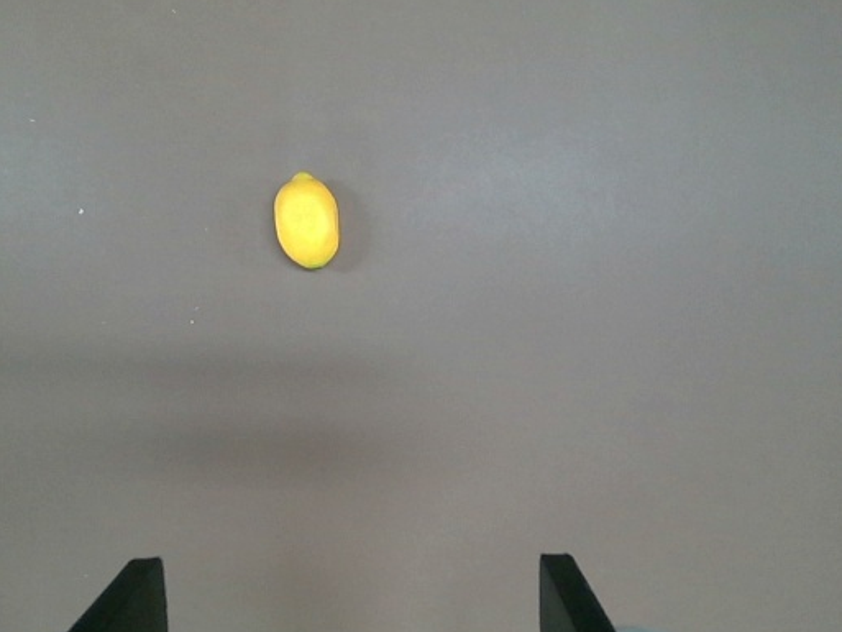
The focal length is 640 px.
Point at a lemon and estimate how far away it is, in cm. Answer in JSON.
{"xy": [304, 206], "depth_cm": 59.2}
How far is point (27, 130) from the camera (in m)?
0.642
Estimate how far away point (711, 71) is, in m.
0.613
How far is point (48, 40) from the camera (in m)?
0.630
